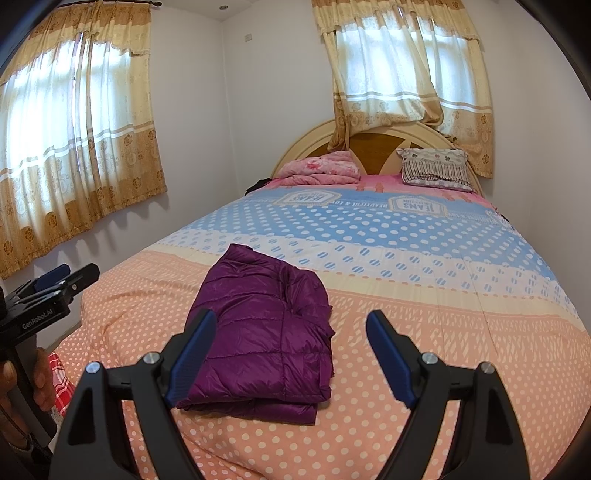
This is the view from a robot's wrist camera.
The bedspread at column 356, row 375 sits 0.29 m from the camera.
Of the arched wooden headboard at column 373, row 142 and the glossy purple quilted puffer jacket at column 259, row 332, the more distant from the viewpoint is the arched wooden headboard.
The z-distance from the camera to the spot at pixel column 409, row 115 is 1.35 m.
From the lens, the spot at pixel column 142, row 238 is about 1.54 m away.
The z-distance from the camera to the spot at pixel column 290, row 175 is 1.56 m.
